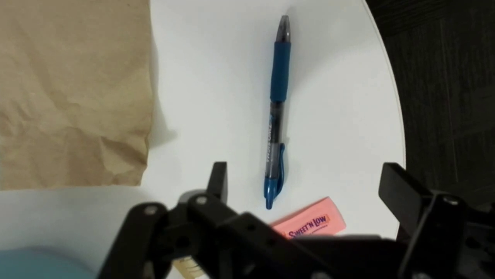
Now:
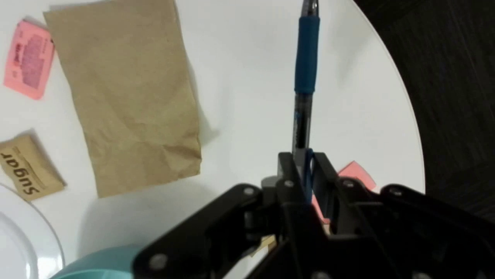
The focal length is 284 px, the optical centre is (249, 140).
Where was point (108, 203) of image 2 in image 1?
[17, 193]
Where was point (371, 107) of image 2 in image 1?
[359, 142]
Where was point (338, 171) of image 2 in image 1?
[307, 206]
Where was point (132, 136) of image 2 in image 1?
[61, 118]
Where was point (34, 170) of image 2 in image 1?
out of view
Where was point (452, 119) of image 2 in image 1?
[417, 146]
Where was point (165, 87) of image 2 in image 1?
[115, 65]
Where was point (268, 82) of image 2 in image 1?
[249, 88]
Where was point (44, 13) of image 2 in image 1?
out of view
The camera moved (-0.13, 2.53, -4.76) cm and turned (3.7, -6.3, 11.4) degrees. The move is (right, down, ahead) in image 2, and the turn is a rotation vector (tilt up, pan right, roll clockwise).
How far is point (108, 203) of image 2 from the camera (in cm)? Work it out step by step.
In image 1: (17, 193)
Lens distortion: small
Corrected for the turn = (17, 193) rotated by (-3.7, 6.3, -11.4) degrees = (77, 247)
Disparity in y = 247 − 203 = 44 px
Pixels from centre = 247 − 140 = 107 px
Depth = (focal length × move down − pixels from centre × move ahead) / disparity = (284 × 2.53 − 107 × (-4.76)) / 44 = (718.52 − (-509.32)) / 44 = 1227.84 / 44 = 27.9 cm
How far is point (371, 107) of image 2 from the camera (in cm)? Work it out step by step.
In image 1: (359, 142)
Lens distortion: small
Corrected for the turn = (359, 142) rotated by (-3.7, 6.3, -11.4) degrees = (396, 135)
Disparity in y = 135 − 107 = 28 px
Pixels from centre = 135 − 140 = -5 px
Depth = (focal length × move down − pixels from centre × move ahead) / disparity = (284 × 2.53 − (-5) × (-4.76)) / 28 = (718.52 − 23.8) / 28 = 694.72 / 28 = 24.8 cm
